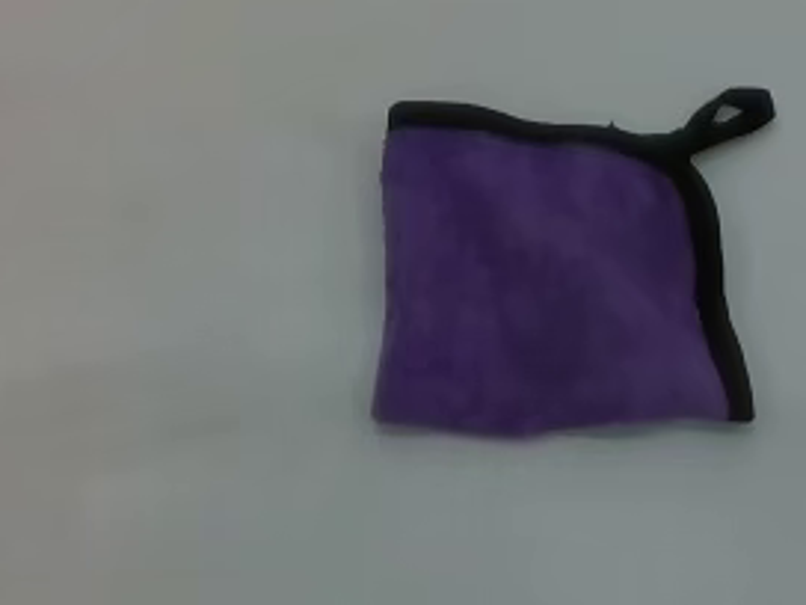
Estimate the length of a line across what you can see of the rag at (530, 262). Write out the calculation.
True span ≈ 10.7 cm
Edge pixels: (386, 262), (721, 262)
Apparent span = 721 - 386 = 335 px
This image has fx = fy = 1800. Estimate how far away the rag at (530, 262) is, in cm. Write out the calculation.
Distance = focal length · true span / apparent span = 1800 · 10.7 / 335 = 57.5 cm
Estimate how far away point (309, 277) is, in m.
0.579
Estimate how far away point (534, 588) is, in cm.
52.3
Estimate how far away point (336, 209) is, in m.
0.594
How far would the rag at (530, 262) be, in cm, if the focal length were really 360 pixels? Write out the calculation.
Distance = focal length · true span / apparent span = 360 · 10.7 / 335 = 11.5 cm
